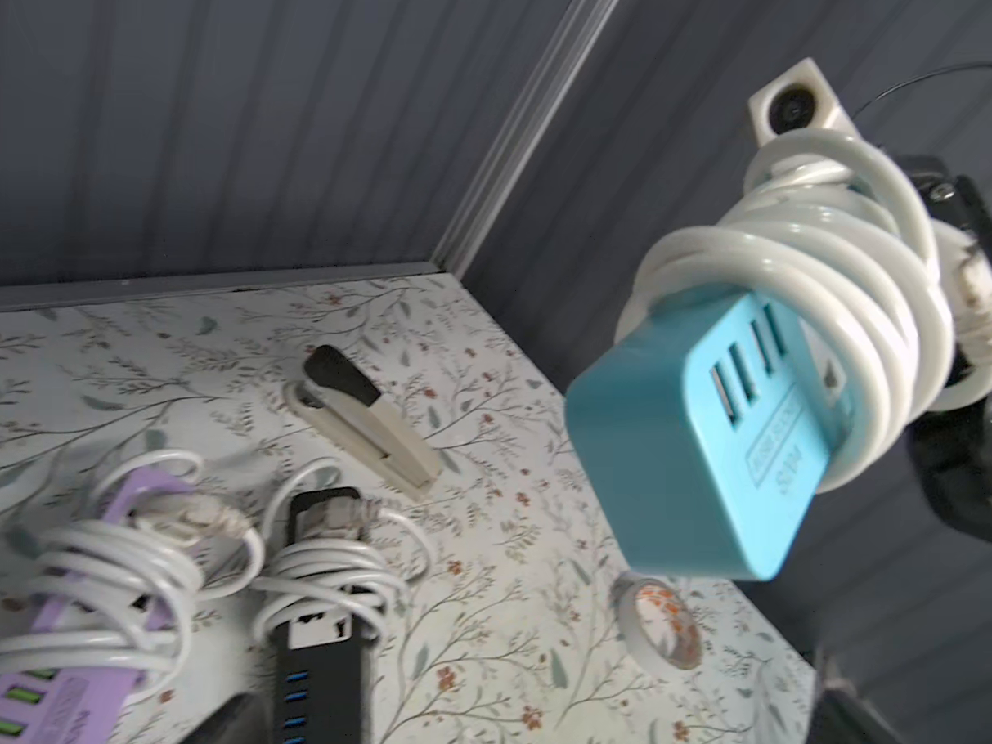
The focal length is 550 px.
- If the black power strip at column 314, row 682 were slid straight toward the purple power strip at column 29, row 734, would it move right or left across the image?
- left
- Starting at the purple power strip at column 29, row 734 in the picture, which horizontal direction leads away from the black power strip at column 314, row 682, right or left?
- left
